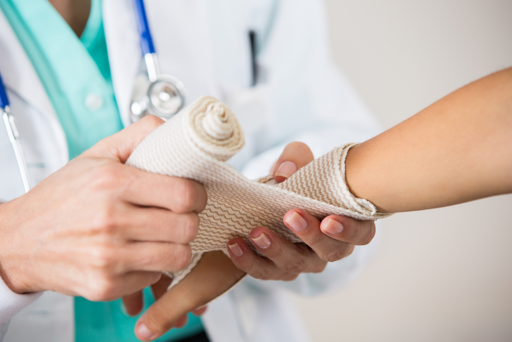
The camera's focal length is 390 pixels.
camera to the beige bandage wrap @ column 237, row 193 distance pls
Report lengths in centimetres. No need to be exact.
26 centimetres
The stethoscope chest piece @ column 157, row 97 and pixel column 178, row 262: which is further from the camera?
the stethoscope chest piece @ column 157, row 97
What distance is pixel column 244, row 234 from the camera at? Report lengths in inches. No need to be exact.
12 inches
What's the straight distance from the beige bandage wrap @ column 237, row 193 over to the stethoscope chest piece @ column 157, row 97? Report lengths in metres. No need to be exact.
0.17 metres
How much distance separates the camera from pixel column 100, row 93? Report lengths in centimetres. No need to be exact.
40 centimetres
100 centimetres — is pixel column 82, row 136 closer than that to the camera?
yep
